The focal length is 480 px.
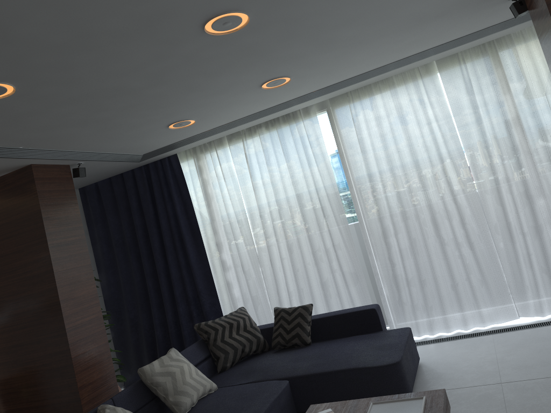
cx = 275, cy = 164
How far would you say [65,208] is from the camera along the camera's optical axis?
455 centimetres

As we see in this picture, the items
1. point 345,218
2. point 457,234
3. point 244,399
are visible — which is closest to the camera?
point 244,399

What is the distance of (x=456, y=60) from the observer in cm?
459

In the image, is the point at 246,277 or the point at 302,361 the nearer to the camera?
the point at 302,361

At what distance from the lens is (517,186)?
4.40 m

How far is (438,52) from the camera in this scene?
432 centimetres

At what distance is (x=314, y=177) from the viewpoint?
508cm

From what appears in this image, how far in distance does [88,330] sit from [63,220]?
1.05 metres

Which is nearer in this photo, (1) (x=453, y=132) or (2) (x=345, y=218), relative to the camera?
(1) (x=453, y=132)

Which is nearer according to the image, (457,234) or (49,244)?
(49,244)

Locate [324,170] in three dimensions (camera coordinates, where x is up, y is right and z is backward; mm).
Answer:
(-65, 529, -5105)

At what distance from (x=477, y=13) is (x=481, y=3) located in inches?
7.3

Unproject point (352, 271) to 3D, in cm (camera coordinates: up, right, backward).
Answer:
(-113, 81, -497)

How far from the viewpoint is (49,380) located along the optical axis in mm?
4218

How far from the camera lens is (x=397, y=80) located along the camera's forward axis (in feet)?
15.7

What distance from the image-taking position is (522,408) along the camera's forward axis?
284 centimetres

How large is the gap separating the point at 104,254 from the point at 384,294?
3.47m

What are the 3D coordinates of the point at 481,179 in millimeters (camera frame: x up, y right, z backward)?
(-143, 1942, -4473)

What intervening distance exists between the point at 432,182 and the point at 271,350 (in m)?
2.24

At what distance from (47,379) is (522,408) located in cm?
379

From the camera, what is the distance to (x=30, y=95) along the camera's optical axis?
2816 mm

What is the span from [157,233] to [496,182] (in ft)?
12.4

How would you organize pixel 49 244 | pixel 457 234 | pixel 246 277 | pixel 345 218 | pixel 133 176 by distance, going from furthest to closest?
pixel 133 176, pixel 246 277, pixel 345 218, pixel 457 234, pixel 49 244
